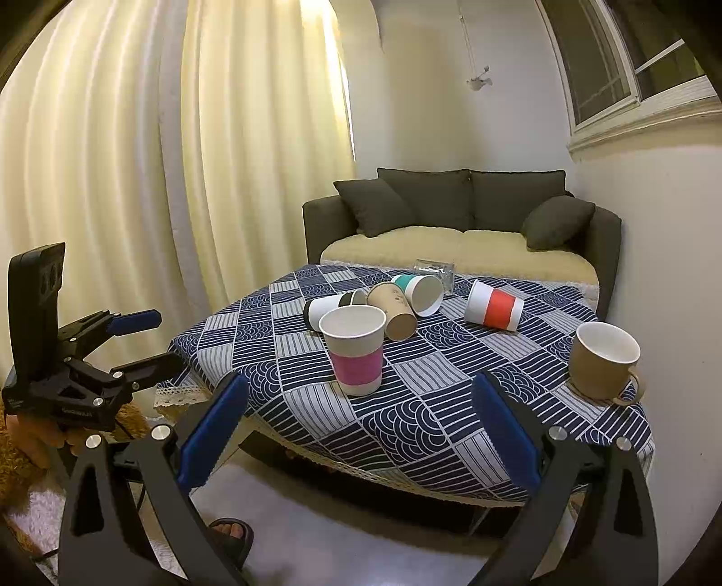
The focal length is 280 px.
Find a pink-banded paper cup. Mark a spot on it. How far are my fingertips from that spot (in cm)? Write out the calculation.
Where the fingertips would meet: at (360, 376), depth ≈ 12.9 cm
Pink-banded paper cup: at (354, 353), depth ≈ 28.1 cm
Forward = object depth − fingertip depth = 28.1 − 12.9 = 15.2 cm
Right of the fingertips ≈ -0.5 cm
Down from the fingertips ≈ 1.8 cm
Straight-line distance = √(forward² + right² + down²) = √(15.2² + (-0.5)² + 1.8²) = 15.3 cm
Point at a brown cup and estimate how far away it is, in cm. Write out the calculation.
Pixel: (384, 295)
Opposite edges: (377, 284), (408, 337)
Span in the image = √((408 − 377)² + (337 − 284)²) = 61 px
Actual span ≈ 10.2 cm
Depth = focal length × actual span ÷ span in the image = 280 × 10.2 ÷ 61 = 46.8 cm
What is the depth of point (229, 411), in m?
0.093
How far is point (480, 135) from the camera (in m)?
1.254
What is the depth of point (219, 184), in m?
0.965
